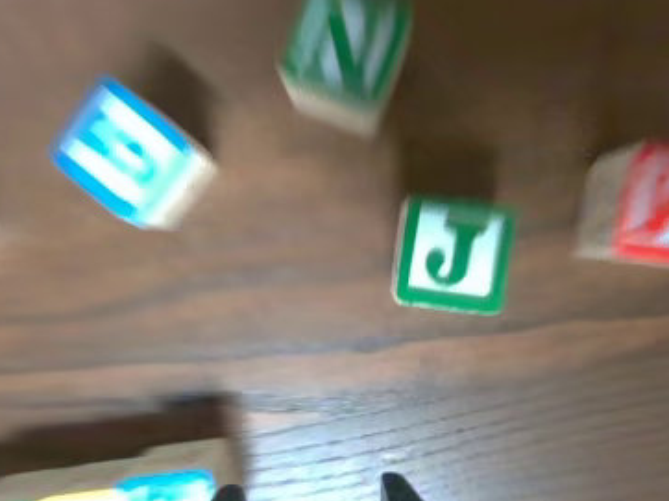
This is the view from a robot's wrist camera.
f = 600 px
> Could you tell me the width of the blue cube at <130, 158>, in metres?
approximately 0.030 metres
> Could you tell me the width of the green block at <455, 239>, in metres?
approximately 0.029 metres
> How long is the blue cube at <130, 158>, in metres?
approximately 0.044 metres
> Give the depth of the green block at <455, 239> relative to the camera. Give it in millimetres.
approximately 162 millimetres
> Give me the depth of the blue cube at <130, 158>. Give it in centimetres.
approximately 16.9 centimetres
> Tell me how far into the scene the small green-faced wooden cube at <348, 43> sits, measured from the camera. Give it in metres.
approximately 0.158 metres
